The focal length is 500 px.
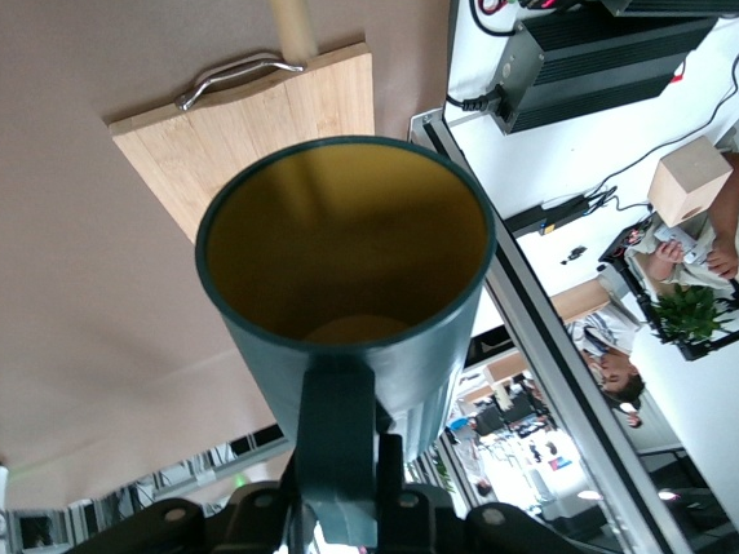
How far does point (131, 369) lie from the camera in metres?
0.87

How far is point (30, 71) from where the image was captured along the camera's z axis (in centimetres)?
37.1

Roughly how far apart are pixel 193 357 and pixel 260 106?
607 millimetres

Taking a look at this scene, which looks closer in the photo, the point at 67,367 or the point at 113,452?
the point at 67,367

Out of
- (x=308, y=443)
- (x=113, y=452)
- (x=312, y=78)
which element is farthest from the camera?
(x=113, y=452)

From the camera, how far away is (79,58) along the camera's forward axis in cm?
37.6

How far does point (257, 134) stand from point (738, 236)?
1664 mm

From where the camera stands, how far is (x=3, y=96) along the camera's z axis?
379mm

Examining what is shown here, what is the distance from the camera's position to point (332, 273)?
7.94 inches

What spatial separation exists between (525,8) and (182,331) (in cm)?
66.7

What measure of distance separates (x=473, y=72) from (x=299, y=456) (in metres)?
0.56

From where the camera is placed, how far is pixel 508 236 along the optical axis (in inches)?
20.48

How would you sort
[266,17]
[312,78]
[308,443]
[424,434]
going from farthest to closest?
[312,78]
[266,17]
[424,434]
[308,443]

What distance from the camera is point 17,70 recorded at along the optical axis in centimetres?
36.7

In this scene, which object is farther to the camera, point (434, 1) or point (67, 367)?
point (67, 367)

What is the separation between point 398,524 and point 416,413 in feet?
0.14

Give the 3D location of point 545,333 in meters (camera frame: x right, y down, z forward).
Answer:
(0.169, 0.055, 0.474)

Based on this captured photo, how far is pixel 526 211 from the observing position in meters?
0.97

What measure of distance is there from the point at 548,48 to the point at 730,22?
1.229 ft

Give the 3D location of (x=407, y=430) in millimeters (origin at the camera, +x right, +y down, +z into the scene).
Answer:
(12, 48, 154)

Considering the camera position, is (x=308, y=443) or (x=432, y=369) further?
(x=432, y=369)

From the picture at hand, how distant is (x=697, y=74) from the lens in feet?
2.52

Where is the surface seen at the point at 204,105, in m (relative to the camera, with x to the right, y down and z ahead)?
(-0.142, -0.148, 0.439)
